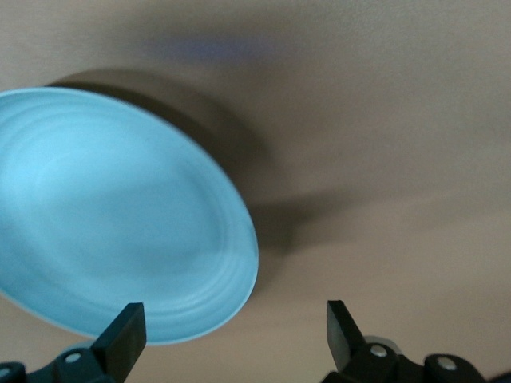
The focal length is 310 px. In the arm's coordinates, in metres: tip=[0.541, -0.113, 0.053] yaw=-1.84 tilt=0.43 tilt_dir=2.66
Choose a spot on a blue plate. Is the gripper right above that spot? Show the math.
Blue plate: at (120, 213)
Where the gripper would land: (246, 247)
Gap right in the image ≈ -0.088 m
Gap up in the image ≈ 0.016 m
Image right, in the arm's axes = (cos(yaw), sin(yaw)) = (cos(-1.84), sin(-1.84)) = (-0.266, -0.964)
Image up, in the arm's axes = (-sin(yaw), cos(yaw)) = (0.964, -0.266)
Move = gap right × image right + gap up × image up = -0.088 × (-0.266, -0.964) + 0.016 × (0.964, -0.266) = (0.039, 0.081) m
Goal = tip + move = (0.541, -0.113) + (0.039, 0.081) = (0.580, -0.032) m
Distance to move = √(0.039² + 0.081²) = 0.090 m
Lined up (within 0.02 m)? 0.090 ≥ 0.02, so no
